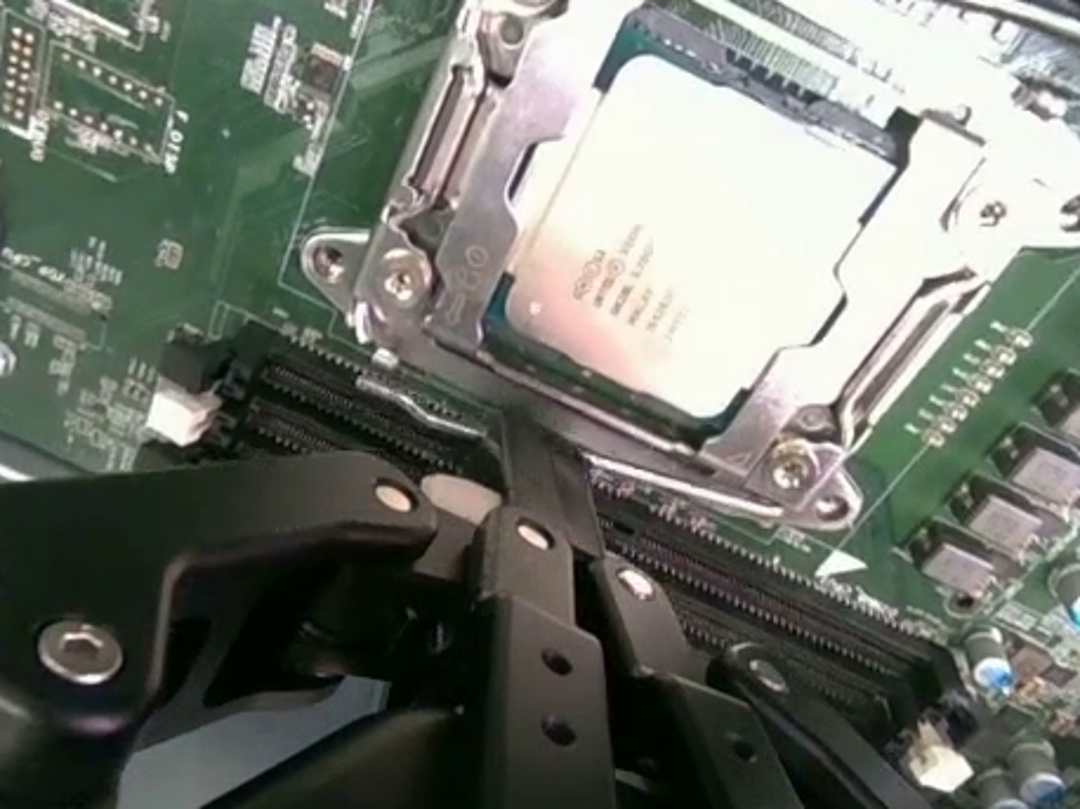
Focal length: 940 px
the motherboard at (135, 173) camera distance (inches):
5.9
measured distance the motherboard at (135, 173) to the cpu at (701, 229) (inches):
3.5
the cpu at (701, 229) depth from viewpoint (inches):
5.2
